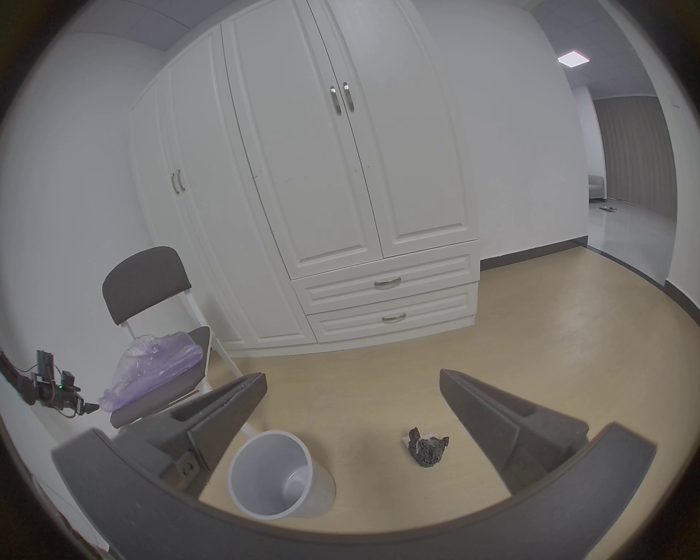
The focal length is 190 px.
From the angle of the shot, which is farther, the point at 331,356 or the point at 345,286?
the point at 331,356

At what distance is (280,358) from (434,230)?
1026mm

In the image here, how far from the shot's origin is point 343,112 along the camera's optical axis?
0.510 metres

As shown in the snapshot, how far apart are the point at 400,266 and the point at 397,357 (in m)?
0.420

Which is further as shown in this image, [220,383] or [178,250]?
[220,383]

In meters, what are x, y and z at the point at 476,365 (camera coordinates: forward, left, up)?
(0.645, -0.516, -0.346)

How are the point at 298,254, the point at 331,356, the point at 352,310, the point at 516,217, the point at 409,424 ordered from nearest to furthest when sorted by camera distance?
1. the point at 409,424
2. the point at 298,254
3. the point at 352,310
4. the point at 331,356
5. the point at 516,217

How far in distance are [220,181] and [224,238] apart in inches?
9.77

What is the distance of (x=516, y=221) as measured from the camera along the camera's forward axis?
3.530 feet

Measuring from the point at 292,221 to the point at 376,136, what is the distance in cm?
42.9

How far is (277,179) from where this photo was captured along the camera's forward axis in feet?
2.042

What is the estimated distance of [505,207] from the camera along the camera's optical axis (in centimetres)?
105.0

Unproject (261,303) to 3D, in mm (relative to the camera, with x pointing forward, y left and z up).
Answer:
(864, 430, -111)

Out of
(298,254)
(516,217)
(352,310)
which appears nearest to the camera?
(298,254)

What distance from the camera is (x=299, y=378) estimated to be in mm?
849

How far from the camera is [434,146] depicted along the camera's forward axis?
536mm

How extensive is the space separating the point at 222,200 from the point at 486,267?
66.62 inches

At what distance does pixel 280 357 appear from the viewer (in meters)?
1.019

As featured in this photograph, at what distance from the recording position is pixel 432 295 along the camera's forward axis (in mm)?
772

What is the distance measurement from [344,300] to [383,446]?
57.1 centimetres

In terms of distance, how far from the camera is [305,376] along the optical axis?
85.1 cm

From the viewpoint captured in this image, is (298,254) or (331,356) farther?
(331,356)

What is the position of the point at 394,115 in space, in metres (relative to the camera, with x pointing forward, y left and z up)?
(0.502, -0.148, 0.556)
